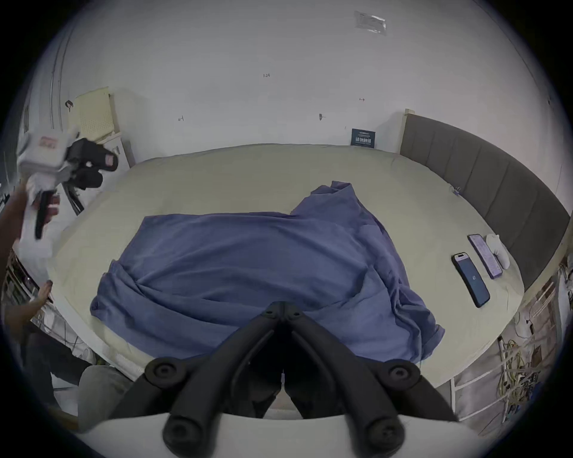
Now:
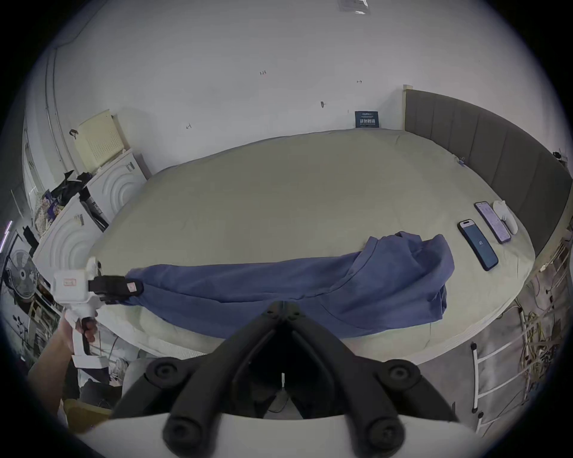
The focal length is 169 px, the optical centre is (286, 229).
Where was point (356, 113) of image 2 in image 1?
[353, 130]
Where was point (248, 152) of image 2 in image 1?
[236, 155]
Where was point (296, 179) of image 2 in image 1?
[283, 189]
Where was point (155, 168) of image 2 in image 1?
[140, 156]
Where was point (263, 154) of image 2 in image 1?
[252, 158]
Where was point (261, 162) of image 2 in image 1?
[248, 166]
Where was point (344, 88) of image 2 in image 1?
[346, 103]
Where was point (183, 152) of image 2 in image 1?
[172, 144]
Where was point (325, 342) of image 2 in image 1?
on the gripper
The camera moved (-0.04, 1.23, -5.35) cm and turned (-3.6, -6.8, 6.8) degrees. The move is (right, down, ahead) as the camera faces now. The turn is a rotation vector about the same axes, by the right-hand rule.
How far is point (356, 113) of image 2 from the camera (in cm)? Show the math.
In image 1: (353, 130)
Lens distortion: too large to triangulate
Depth: about 91.5 cm
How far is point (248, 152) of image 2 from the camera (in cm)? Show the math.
In image 1: (236, 155)
Lens distortion: too large to triangulate
Depth: about 89.0 cm
